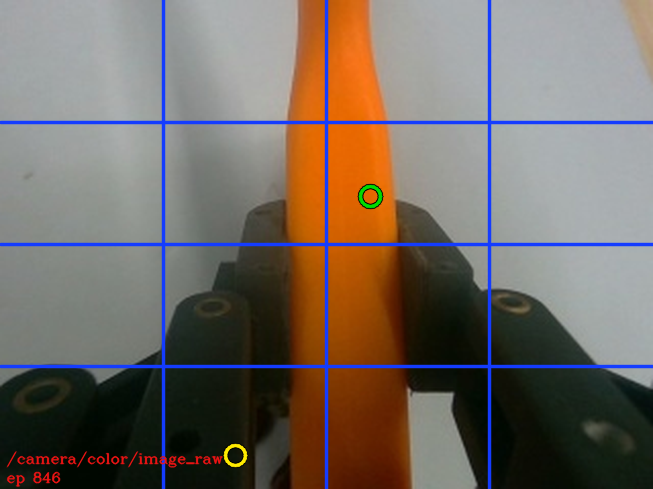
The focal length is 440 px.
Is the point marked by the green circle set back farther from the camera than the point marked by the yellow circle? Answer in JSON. {"result": true}
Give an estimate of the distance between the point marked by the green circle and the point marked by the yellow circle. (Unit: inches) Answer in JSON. {"result_in": 2.1}
